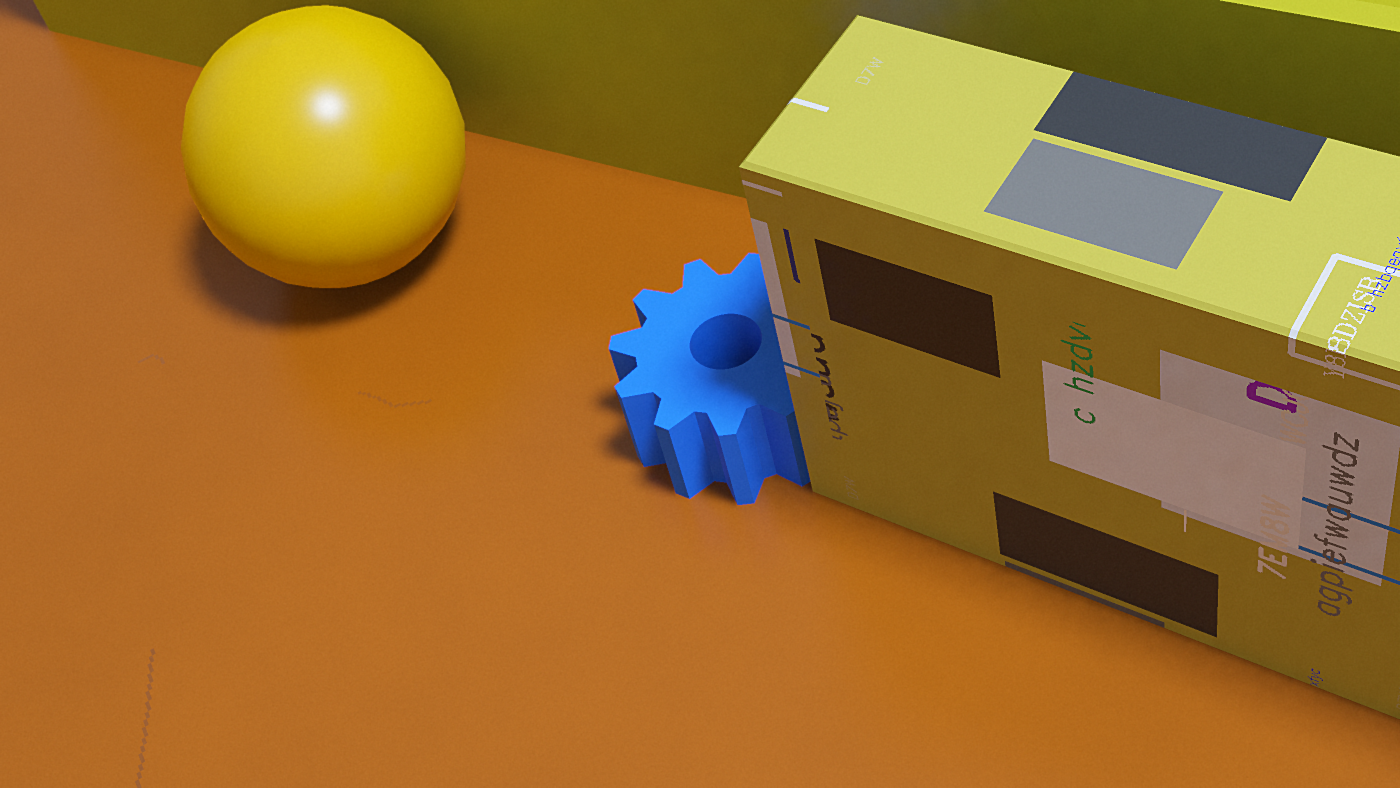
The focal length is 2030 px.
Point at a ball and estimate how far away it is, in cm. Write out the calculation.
Location: (323, 147)
Edge pixels: (186, 174), (462, 119)
Apparent size = sqrt((462 - 186)**2 + (174 - 119)**2) = 281 px
Actual size ~ 5.5 cm
Distance from the camera = focal length * actual size / apparent size = 2030 * 5.5 / 281 = 39.7 cm
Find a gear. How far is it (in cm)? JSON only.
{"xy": [702, 399], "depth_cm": 36.2}
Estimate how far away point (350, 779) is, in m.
0.349
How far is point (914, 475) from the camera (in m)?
0.346
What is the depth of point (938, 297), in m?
0.304
